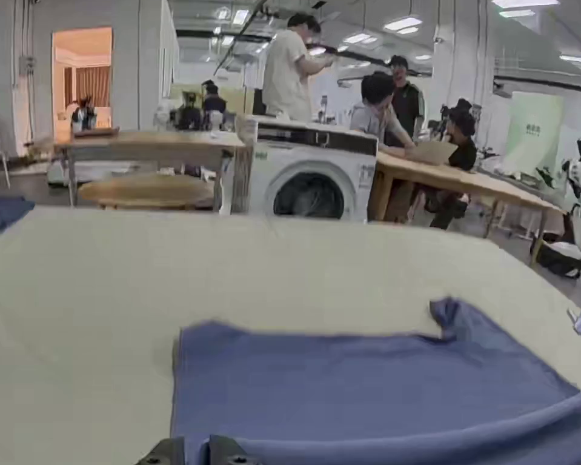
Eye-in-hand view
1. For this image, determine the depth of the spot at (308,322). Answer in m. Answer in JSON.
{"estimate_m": 0.544}
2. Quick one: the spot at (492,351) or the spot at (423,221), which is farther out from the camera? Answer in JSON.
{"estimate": "spot at (423,221)"}
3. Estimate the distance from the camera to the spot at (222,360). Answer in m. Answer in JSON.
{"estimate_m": 0.405}
